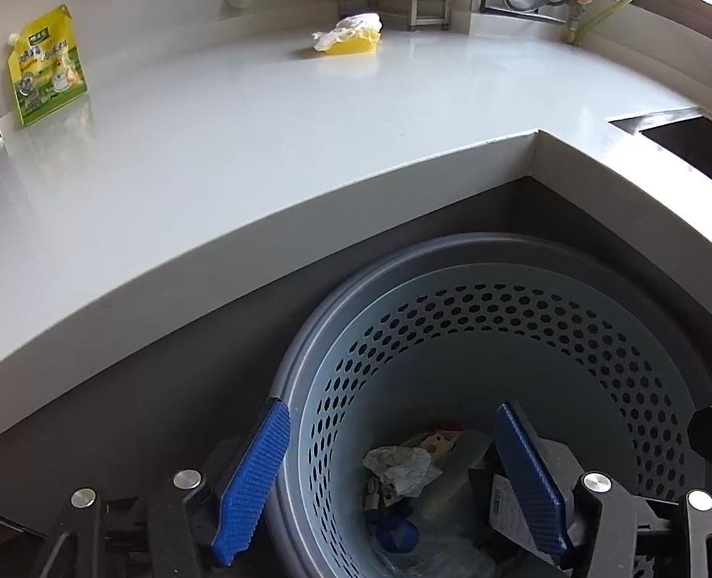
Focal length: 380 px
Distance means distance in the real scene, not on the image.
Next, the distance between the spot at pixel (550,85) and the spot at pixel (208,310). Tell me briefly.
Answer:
Estimated: 36.3 centimeters.
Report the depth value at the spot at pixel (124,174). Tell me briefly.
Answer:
The depth is 19.6 centimeters.
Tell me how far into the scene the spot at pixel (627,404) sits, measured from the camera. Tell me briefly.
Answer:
I'd estimate 22.5 centimeters.
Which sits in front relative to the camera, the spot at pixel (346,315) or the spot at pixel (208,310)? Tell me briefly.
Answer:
the spot at pixel (208,310)
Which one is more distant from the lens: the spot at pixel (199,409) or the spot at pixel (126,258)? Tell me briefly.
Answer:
I'd go with the spot at pixel (199,409).
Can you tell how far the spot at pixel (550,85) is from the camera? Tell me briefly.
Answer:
30.6 centimeters.
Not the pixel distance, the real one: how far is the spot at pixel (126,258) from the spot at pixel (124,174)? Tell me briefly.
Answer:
Just about 9.1 centimeters.
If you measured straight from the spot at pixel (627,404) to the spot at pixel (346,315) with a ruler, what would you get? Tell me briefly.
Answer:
Approximately 22.1 centimeters.
